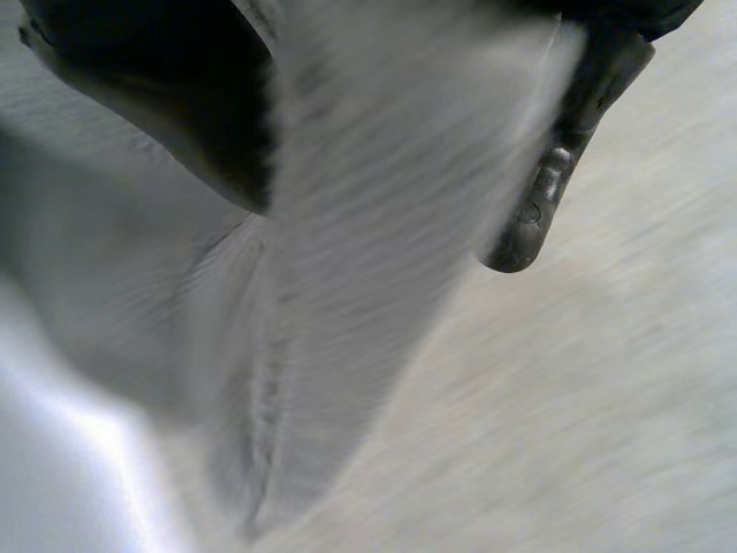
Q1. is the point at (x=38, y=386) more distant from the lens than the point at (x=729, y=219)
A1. nope

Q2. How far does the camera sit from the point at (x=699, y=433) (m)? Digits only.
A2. 0.512

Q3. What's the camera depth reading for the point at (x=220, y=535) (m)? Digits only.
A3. 0.516

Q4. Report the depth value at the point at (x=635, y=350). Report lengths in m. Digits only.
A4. 0.530

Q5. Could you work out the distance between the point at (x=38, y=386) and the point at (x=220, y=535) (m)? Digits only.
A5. 0.257

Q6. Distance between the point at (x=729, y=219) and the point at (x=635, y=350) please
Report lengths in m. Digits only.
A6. 0.203

